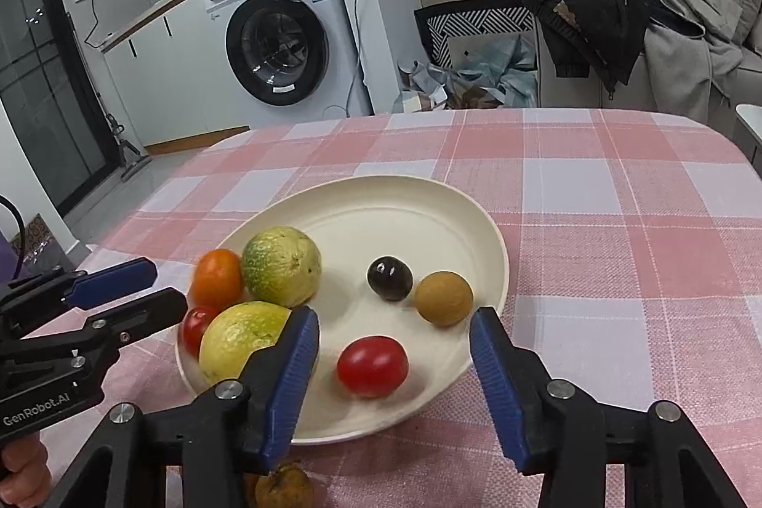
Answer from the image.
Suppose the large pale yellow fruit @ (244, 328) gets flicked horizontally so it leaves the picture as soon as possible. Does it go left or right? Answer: left
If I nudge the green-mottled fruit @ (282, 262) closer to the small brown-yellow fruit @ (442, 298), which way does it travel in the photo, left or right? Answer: right
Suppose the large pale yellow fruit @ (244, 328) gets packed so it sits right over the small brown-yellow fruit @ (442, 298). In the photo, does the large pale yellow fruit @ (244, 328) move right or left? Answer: right
